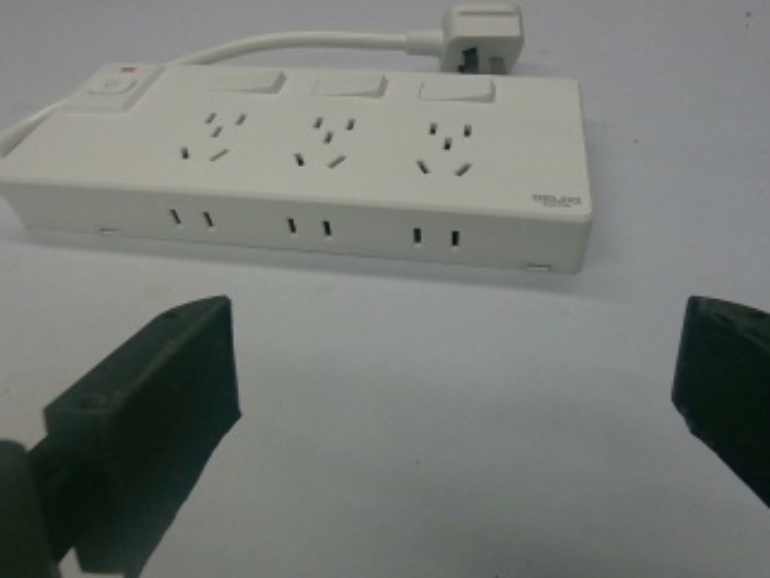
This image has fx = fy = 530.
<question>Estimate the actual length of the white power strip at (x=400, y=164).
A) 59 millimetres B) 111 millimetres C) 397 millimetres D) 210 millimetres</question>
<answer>D</answer>
